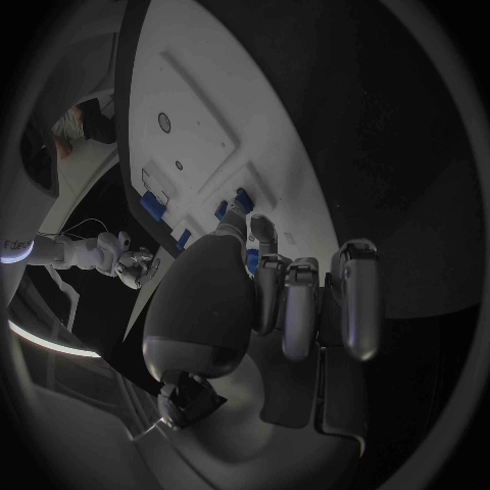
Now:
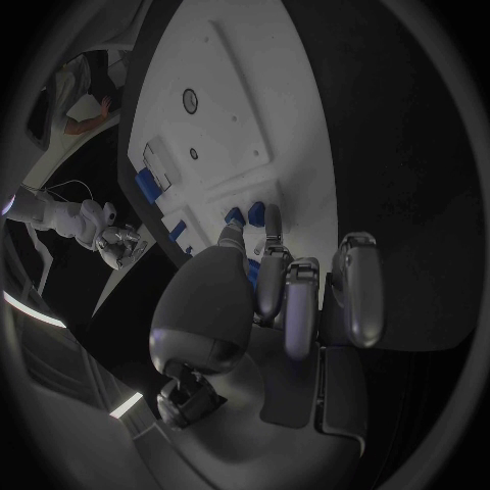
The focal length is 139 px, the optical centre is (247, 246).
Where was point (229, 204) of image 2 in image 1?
[217, 200]
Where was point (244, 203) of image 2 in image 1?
[229, 195]
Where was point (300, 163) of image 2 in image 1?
[263, 138]
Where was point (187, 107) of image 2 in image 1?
[163, 128]
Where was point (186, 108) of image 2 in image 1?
[163, 129]
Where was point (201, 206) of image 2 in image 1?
[199, 211]
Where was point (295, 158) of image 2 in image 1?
[257, 135]
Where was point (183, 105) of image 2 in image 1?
[160, 128]
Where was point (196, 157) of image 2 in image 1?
[181, 168]
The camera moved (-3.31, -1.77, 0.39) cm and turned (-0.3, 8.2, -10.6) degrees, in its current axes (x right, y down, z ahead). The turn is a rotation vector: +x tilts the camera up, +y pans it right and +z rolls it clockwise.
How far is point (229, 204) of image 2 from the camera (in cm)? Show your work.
Match in image 1: (217, 200)
Lens distortion: too large to triangulate
Estimated depth ≈ 17.1 cm
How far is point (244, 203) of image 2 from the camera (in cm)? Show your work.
Match in image 1: (229, 195)
Lens distortion: too large to triangulate
Estimated depth ≈ 15.7 cm
